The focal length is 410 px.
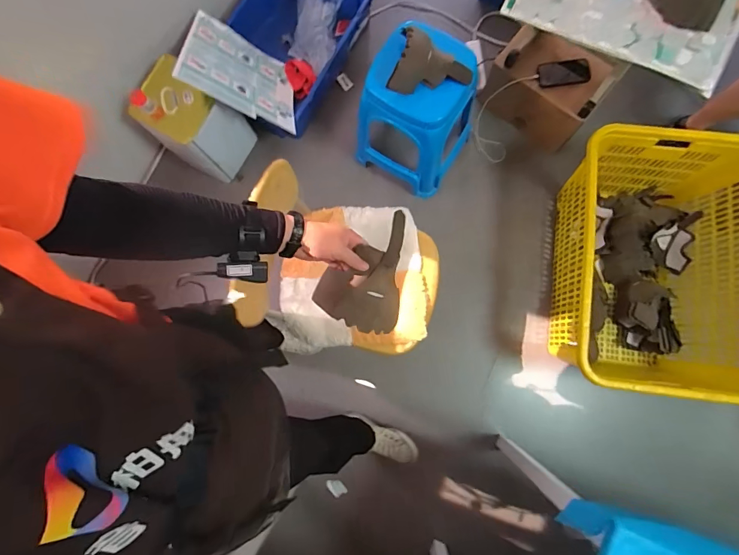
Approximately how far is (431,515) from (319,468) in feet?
1.884

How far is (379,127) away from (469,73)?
1.619 feet

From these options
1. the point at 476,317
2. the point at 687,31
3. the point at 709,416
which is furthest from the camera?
the point at 709,416

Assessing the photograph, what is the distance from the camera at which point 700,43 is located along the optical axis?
1.014 m

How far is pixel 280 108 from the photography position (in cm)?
157.8

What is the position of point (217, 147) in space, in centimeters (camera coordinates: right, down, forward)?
(-63.2, -53.7, 168.2)

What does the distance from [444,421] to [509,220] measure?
2.846 ft

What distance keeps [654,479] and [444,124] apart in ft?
5.939

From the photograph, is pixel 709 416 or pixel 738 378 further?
pixel 709 416

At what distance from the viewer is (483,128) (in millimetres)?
1782

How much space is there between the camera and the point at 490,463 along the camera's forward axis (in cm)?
147.1

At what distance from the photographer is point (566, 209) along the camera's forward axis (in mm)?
1532

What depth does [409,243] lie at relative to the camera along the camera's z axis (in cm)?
113.5

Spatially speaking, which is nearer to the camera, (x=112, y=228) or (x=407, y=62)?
(x=112, y=228)

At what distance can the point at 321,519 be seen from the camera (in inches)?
55.71

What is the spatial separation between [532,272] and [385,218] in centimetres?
76.5

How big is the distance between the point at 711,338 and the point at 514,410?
68.4 centimetres

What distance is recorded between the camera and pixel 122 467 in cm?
33.6

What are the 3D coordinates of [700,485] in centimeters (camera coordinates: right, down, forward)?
(141.1, 88.6, 172.7)

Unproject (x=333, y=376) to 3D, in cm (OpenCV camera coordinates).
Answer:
(-13.5, 37.3, 153.7)

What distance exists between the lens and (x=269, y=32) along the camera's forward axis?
2.009 metres

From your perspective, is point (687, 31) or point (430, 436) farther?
point (430, 436)

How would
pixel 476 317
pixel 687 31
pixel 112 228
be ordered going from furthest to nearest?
pixel 476 317
pixel 687 31
pixel 112 228
